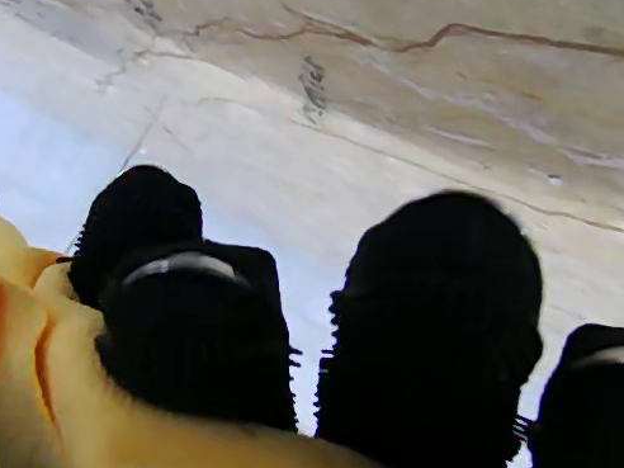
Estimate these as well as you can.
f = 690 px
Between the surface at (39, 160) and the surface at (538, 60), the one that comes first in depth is the surface at (538, 60).
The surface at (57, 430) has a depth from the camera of 71 mm.
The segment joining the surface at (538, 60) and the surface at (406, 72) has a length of 33 mm.
